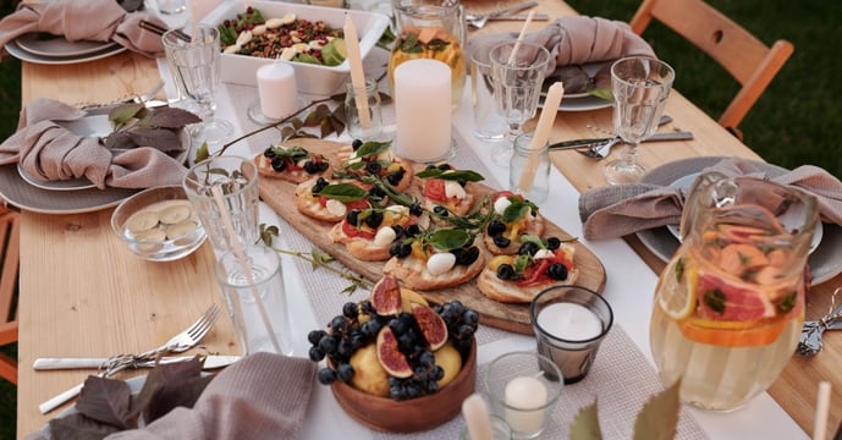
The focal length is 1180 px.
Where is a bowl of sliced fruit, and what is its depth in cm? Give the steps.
Position in the image: (399, 358)
Endpoints: (311, 351), (475, 364)
Size in pixels = sqrt((475 - 311)^2 + (364 - 351)^2) = 165 px
Real size: about 15.6 cm
Distance = focal length * real size / size in pixels = 1180 * 15.6 / 165 = 111.6 cm
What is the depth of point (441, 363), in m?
1.11
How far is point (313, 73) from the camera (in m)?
1.65
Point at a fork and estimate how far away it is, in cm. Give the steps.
Position in the image: (131, 359)
Endpoints: (38, 408), (218, 317)
Size in pixels = sqrt((218 - 38)^2 + (408 - 317)^2) = 202 px
Real size: about 20.9 cm
Distance = focal length * real size / size in pixels = 1180 * 20.9 / 202 = 122.1 cm
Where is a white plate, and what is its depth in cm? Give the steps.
Position in the image: (89, 131)
Endpoints: (18, 172), (186, 130)
Size in pixels = sqrt((186 - 18)^2 + (172 - 130)^2) = 173 px
Real size: about 22.7 cm
Distance = focal length * real size / size in pixels = 1180 * 22.7 / 173 = 154.8 cm
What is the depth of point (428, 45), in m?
1.58
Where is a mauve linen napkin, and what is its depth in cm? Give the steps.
Position in the image: (573, 40)
Endpoints: (468, 43), (644, 40)
Size in pixels = sqrt((644 - 468)^2 + (43 - 40)^2) = 176 px
Real size: about 24.5 cm
Distance = focal length * real size / size in pixels = 1180 * 24.5 / 176 = 164.3 cm
